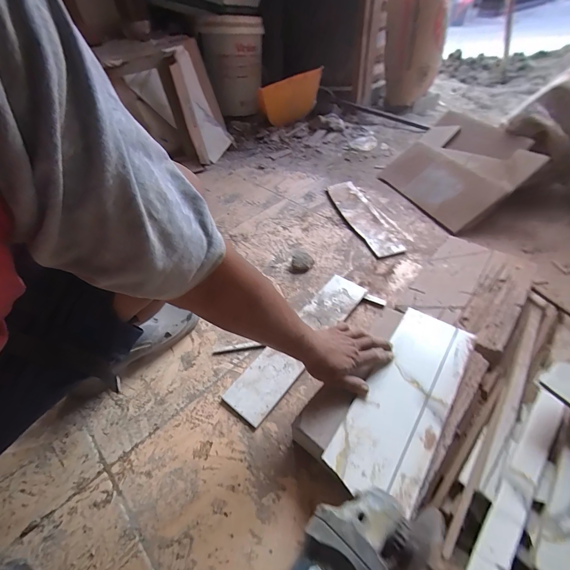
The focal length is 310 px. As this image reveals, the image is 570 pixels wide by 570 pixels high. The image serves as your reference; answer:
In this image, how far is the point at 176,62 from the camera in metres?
1.119

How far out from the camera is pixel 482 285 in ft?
2.137

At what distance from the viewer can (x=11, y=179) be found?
0.164 m

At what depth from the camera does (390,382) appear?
0.511 m

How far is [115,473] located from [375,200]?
3.213 feet

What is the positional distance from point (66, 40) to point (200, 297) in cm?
22.9

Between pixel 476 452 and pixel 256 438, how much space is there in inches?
13.64

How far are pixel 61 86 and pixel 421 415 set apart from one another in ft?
1.766

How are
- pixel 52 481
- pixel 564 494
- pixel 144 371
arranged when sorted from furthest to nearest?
pixel 144 371 → pixel 52 481 → pixel 564 494

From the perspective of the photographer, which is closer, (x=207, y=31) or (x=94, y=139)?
(x=94, y=139)

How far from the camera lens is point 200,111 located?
128.0 cm

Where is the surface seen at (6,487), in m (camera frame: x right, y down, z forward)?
(-0.457, 0.332, 0.513)

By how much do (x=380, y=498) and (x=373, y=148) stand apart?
4.196 ft

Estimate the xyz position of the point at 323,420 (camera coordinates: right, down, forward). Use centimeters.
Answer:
(5.9, 20.9, 48.2)

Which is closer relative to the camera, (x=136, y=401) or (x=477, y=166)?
(x=136, y=401)

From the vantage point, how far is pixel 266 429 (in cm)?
55.2

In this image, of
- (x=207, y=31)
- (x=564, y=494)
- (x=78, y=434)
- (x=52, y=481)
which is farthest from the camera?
(x=207, y=31)

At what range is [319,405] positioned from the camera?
0.490 meters

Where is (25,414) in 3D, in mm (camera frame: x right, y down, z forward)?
(-295, 147, 356)

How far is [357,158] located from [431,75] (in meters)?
0.619

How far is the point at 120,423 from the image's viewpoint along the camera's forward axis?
577 mm

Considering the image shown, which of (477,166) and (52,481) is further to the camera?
(477,166)

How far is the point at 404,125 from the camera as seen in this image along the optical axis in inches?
54.88
